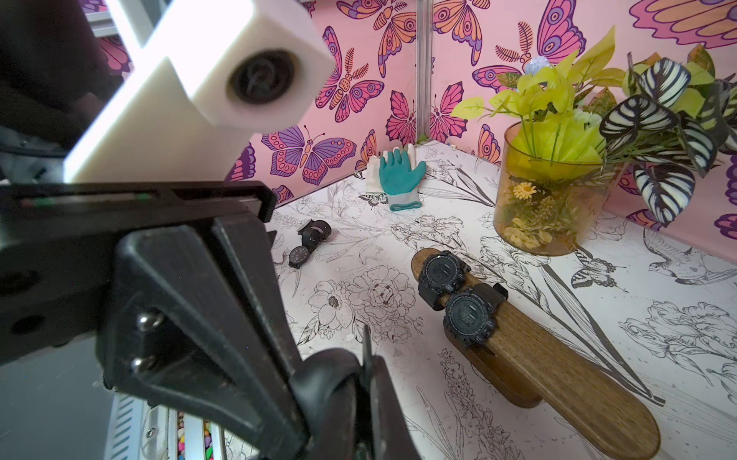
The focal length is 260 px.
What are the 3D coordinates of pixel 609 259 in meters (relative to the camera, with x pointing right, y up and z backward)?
(0.397, -0.051, -0.415)

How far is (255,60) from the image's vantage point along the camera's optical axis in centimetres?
6.6

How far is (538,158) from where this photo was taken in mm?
355

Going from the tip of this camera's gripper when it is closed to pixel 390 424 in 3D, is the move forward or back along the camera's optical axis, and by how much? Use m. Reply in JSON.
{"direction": "back", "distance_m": 0.030}

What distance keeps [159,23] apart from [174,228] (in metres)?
0.053

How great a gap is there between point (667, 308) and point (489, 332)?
0.961 ft

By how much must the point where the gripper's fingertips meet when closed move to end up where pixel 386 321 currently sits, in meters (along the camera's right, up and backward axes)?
(0.037, -0.084, -0.294)

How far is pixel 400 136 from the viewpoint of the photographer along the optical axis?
85.7 centimetres

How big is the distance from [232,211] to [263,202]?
3.6 centimetres

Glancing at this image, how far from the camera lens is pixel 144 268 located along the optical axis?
0.238ft

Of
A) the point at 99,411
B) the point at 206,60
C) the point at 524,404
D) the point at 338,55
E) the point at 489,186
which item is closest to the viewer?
the point at 206,60

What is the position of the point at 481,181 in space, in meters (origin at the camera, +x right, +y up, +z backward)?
(0.286, 0.099, -0.620)

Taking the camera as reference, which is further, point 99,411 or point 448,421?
point 99,411

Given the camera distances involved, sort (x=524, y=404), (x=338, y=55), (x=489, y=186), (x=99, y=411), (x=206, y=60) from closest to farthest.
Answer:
(x=206, y=60), (x=524, y=404), (x=99, y=411), (x=489, y=186), (x=338, y=55)

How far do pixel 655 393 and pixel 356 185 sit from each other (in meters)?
0.587

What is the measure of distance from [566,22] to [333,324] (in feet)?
2.097

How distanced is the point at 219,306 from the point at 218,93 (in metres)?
0.056

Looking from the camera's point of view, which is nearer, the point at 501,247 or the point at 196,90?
the point at 196,90

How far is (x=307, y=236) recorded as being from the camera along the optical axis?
509 millimetres

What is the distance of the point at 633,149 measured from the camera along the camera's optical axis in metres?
0.289

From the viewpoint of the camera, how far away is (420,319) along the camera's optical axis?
38.4 centimetres

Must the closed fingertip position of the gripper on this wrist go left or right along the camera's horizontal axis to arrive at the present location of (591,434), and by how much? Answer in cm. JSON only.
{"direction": "right", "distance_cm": 18.5}

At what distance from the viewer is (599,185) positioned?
1.163 ft

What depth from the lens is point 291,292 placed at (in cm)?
45.4

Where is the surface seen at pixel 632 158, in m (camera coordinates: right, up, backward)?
(0.305, 0.071, -0.291)

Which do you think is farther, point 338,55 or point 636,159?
point 338,55

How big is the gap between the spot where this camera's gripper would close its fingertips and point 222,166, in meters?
0.096
